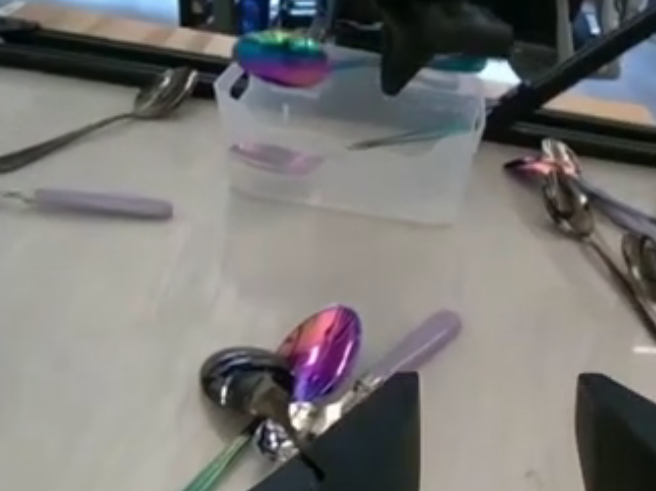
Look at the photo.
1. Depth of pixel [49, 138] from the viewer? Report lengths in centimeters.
~56.4 centimeters
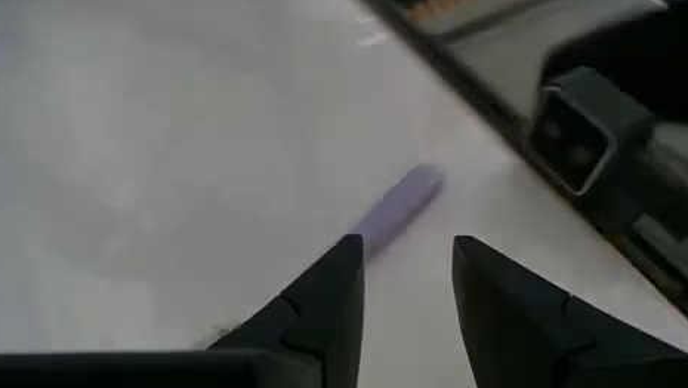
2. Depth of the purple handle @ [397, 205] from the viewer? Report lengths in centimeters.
~24.1 centimeters
